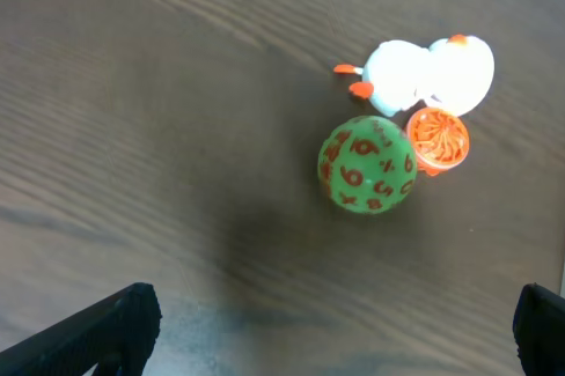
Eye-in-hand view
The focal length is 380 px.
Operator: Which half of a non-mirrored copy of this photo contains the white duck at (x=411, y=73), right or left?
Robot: right
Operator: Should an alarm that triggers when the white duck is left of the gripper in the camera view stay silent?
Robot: yes
